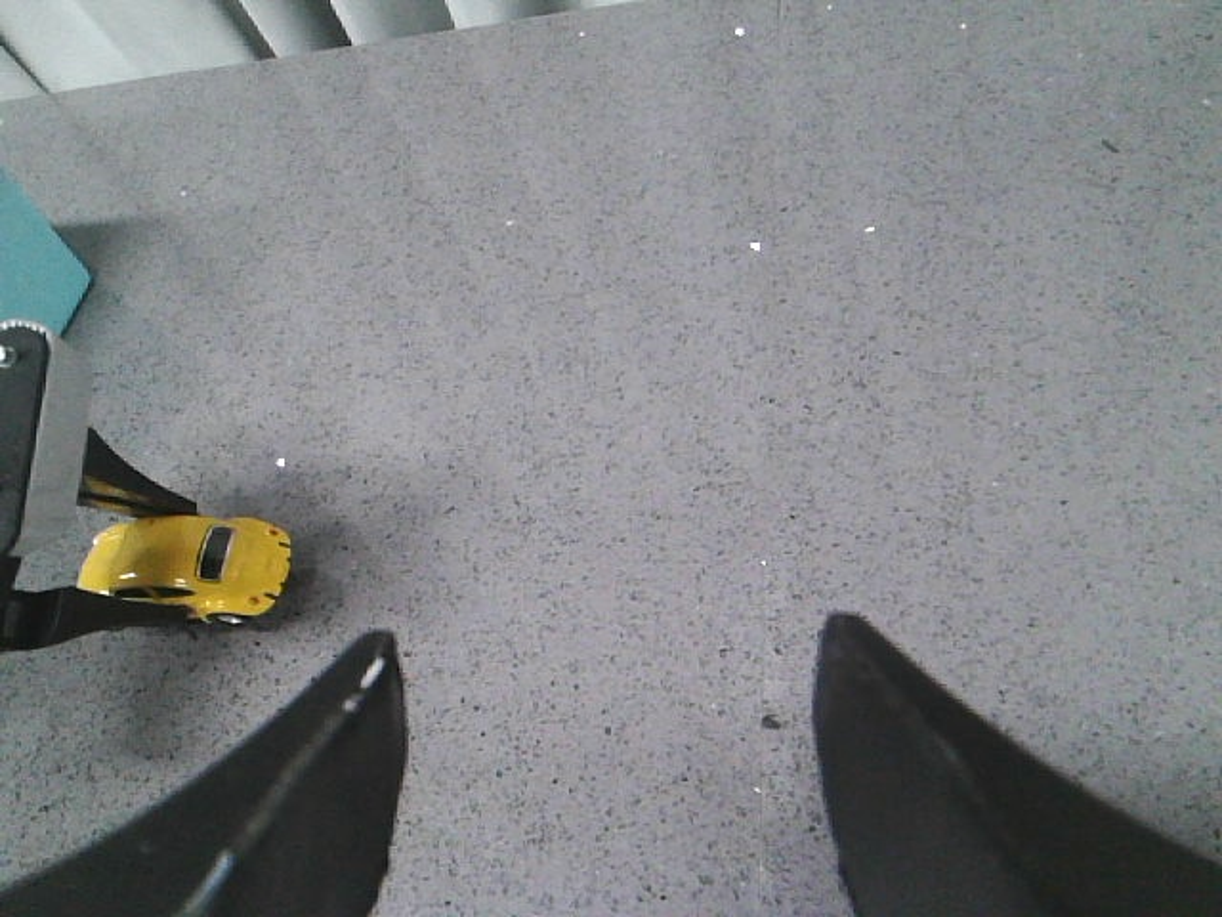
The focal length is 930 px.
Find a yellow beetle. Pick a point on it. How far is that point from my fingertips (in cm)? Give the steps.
Where the fingertips would meet: pixel (622, 692), depth ≈ 11.7 cm
Yellow beetle: pixel (222, 568), depth ≈ 39.5 cm
Forward = object depth - fingertip depth = 39.5 - 11.7 = 27.8 cm
Right of the fingertips ≈ -16.6 cm
Down from the fingertips ≈ 2.3 cm
Distance = sqrt(forward^2 + right^2 + down^2) = sqrt(27.8^2 + (-16.6)^2 + 2.3^2) = 32.5 cm
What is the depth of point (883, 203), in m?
0.480
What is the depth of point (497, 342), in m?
0.498
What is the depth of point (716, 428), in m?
0.434
